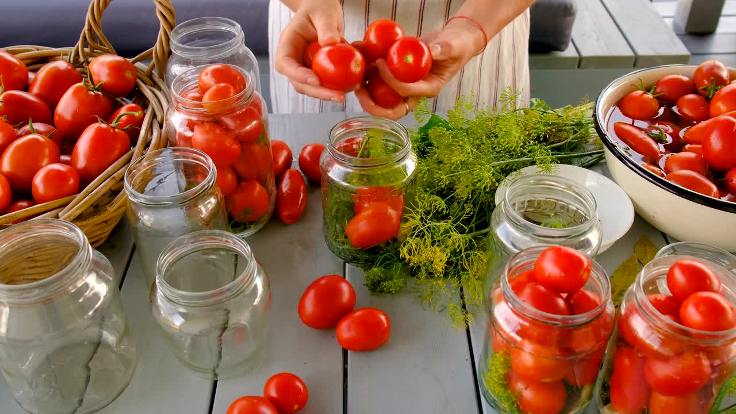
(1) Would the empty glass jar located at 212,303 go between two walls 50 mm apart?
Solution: No
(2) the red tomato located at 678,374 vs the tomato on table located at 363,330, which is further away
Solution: tomato on table
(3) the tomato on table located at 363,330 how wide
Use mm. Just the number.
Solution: 40
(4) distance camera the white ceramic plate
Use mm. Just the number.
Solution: 983
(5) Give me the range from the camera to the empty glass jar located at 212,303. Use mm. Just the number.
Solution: 779
